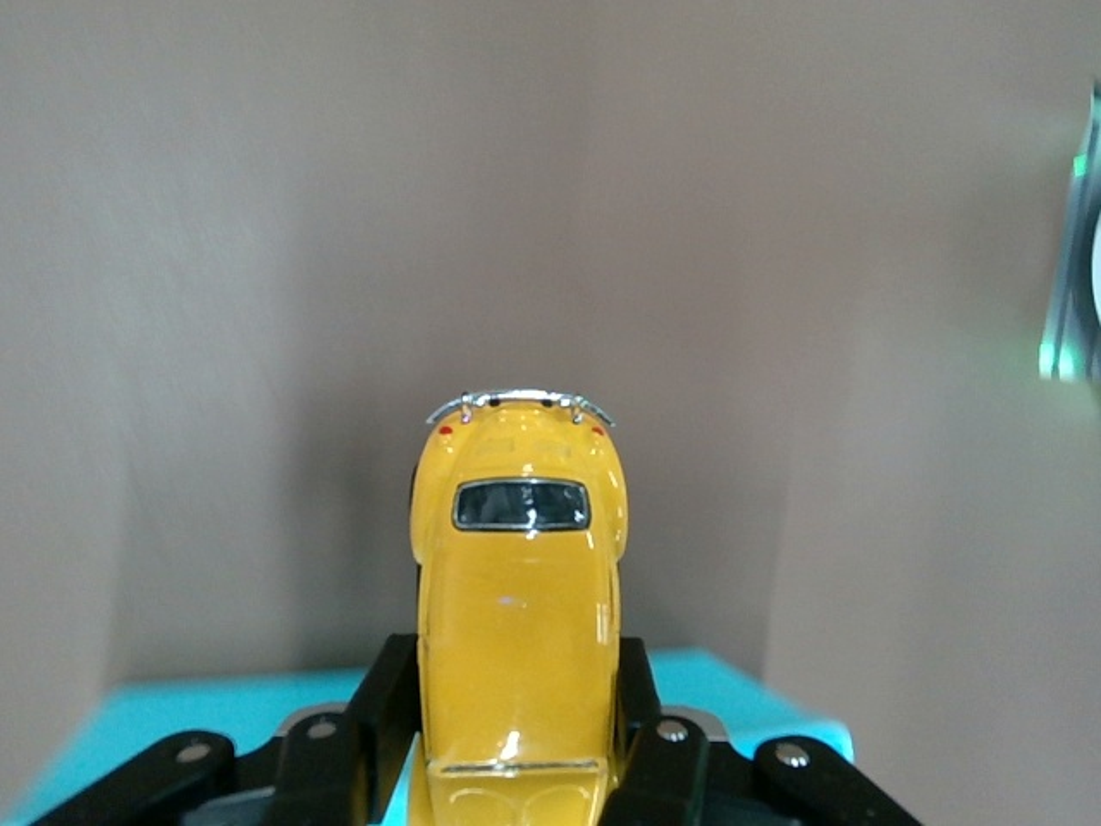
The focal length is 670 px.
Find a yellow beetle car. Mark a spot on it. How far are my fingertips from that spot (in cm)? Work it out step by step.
Where the fingertips would meet: pixel (514, 672), depth ≈ 16.4 cm
Yellow beetle car: pixel (518, 508), depth ≈ 13.3 cm
Ahead = object depth − fingertip depth = 13.3 − 16.4 = -3.1 cm
Right of the fingertips ≈ 0.3 cm
Down from the fingertips ≈ -4.5 cm
Total distance = √(ahead² + right² + down²) = √((-3.1)² + 0.3² + (-4.5)²) = 5.5 cm
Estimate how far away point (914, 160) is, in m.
0.399
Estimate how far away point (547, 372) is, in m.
0.330
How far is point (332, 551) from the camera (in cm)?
30.1
